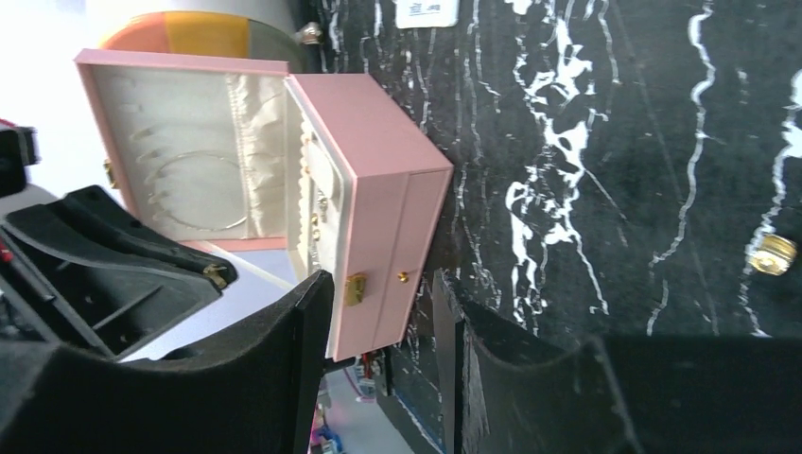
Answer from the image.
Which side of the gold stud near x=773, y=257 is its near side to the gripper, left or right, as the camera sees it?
left
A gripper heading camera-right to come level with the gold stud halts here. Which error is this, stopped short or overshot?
stopped short
